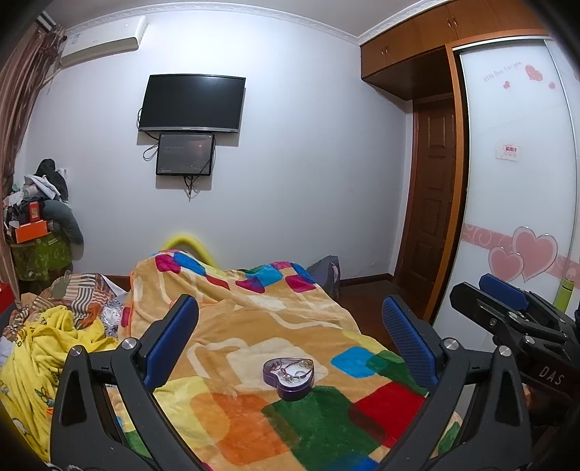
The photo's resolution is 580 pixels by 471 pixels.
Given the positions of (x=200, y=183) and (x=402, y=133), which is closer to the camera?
(x=200, y=183)

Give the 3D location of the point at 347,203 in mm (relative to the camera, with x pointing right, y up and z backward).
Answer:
(502, 262, -1904)

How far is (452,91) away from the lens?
1303mm

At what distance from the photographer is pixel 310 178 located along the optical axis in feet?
5.66

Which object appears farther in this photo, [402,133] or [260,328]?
[402,133]

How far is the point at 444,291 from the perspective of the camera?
108.0 cm

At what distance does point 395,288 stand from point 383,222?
718mm

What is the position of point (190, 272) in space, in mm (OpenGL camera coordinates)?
(-357, -139, -732)

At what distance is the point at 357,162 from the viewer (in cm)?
184.4

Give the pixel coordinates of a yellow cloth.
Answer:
(47,347)

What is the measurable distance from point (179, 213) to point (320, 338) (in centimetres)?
132.8

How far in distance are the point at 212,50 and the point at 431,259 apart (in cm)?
257.5

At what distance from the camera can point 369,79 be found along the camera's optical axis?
63.60 inches

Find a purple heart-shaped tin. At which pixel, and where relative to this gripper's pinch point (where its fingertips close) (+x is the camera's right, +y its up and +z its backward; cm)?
(289, 377), offset (-0.3, -23.4, -22.5)

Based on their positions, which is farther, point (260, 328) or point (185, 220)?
point (185, 220)

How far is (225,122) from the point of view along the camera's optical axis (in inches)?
52.46

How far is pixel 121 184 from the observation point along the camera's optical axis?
121.9cm

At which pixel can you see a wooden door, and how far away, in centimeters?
[431,202], 178.2 centimeters

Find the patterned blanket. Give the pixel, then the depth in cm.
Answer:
(253,326), 51.0 cm

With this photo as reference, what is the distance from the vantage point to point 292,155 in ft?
5.34

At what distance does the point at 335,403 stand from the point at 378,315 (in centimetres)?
153.1
